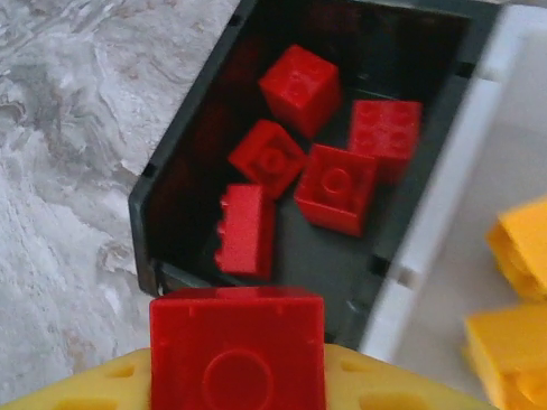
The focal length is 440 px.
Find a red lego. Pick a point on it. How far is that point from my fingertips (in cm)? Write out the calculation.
Where the fingertips would meet: at (237, 370), depth ~ 9.3 cm
Red lego: at (239, 385), depth ~ 6.6 cm
Forward = object depth - fingertip depth = 6.6 - 9.3 = -2.7 cm
Right of the fingertips ~ 0.0 cm
Down from the fingertips ~ -0.8 cm
Straight-line distance = sqrt(forward**2 + right**2 + down**2) = sqrt((-2.7)**2 + 0.0**2 + (-0.8)**2) = 2.8 cm
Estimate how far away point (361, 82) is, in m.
0.264
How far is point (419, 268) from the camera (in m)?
0.158
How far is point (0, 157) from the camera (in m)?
0.359
